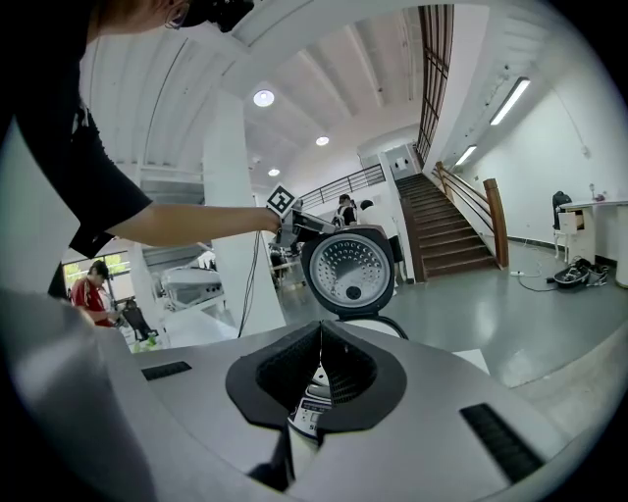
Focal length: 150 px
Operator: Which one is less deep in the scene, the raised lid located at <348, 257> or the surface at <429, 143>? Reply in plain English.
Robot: The raised lid located at <348, 257> is closer.
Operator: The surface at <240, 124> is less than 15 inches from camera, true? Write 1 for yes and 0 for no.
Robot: 0
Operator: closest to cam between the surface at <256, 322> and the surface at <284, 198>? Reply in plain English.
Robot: The surface at <284, 198>, I think.
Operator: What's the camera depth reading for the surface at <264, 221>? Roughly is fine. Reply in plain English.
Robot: The surface at <264, 221> sits about 14 inches away.
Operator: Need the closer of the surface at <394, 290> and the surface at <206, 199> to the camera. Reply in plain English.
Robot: The surface at <206, 199> is closer.
